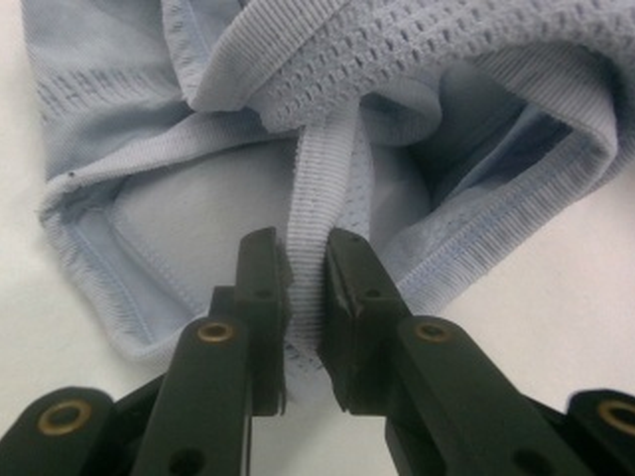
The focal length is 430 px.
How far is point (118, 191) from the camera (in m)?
0.144
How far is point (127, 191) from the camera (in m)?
0.142
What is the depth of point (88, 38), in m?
0.153
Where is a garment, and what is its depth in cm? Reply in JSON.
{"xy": [413, 123], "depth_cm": 15.8}
